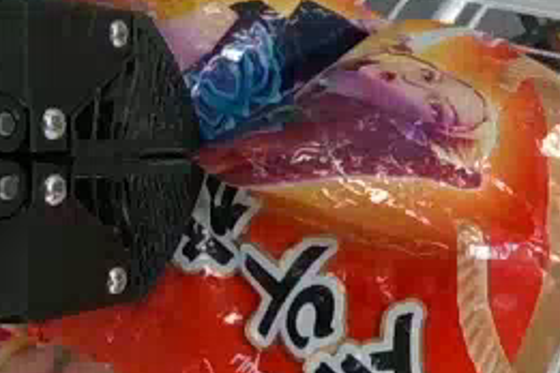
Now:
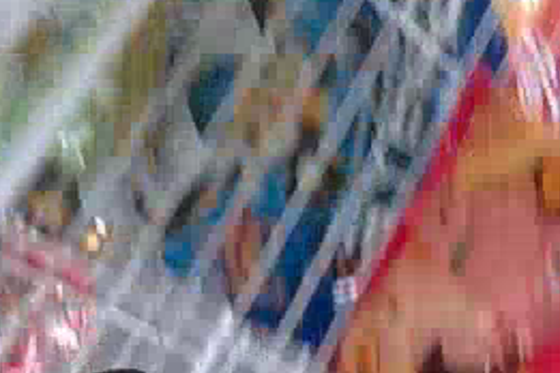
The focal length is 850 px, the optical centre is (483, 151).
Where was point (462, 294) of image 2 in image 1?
out of view
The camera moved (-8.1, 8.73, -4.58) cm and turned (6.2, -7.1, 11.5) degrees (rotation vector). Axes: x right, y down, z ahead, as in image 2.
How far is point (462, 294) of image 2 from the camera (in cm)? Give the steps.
Match in image 1: out of view, so can't triangulate
Depth ≈ 33.7 cm
